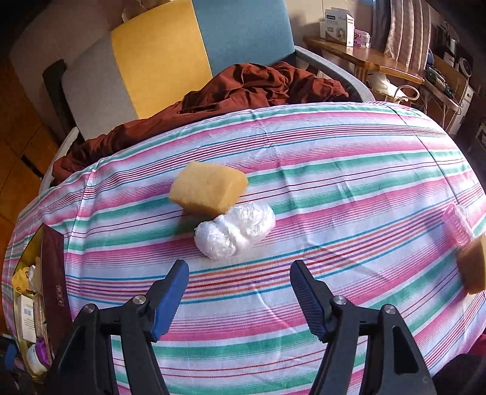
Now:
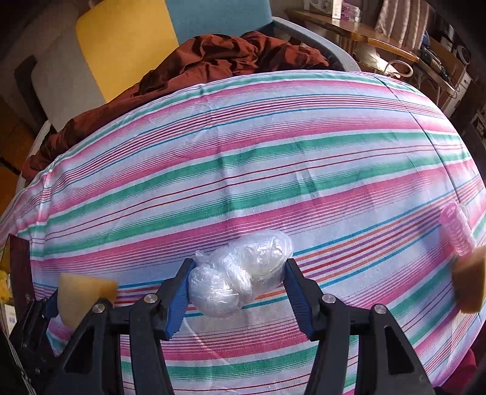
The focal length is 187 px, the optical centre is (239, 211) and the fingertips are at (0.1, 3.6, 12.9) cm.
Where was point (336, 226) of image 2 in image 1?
[367, 221]
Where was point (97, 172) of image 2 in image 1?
[161, 174]
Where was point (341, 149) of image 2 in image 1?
[366, 167]
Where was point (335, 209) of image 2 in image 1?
[366, 209]
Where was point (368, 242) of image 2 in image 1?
[390, 232]
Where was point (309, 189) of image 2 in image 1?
[347, 195]
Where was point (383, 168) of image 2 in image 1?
[397, 180]
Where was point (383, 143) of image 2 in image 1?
[396, 162]
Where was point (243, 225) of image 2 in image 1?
[304, 219]
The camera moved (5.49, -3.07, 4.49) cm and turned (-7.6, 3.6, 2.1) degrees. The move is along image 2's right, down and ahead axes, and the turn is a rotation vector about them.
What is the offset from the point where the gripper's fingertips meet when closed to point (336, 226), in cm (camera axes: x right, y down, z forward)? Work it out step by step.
Same point in image 1: (367, 221)
Lens distortion: noticeable, but triangulation still works here
Corrected for the turn = (367, 221) rotated by (7.6, -3.6, -2.1) degrees = (351, 192)
Shift in y = 192 - 226 = -34 px
Pixels from centre = 192 - 211 = -19 px
Depth = (focal length * move down - pixels from centre * move ahead) / shift = (187 * (-3.07) - (-19) * 4.49) / (-34) = (-574.09 - (-85.31)) / (-34) = -488.78 / (-34) = 14.4 cm
Right of the camera ≈ 8.3 cm
Down from the camera ≈ 1.2 cm
Offset = (right, down, depth) - fingertips = (8.3, 1.2, 14.4) - (0.1, 3.6, 12.9) = (8.2, -2.4, 1.5) cm
If I closed now, would that point be between the fingertips? no
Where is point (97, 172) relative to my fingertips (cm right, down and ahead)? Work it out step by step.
Same point in image 1: (161, 174)
Lens distortion: too large to triangulate
Depth ≈ 19.4 cm
Right of the camera ≈ -19.0 cm
Down from the camera ≈ -5.4 cm
Offset = (right, down, depth) - fingertips = (-19.0, -5.4, 19.4) - (0.1, 3.6, 12.9) = (-19.1, -9.0, 6.5) cm
If I closed now, would that point be between the fingertips? no
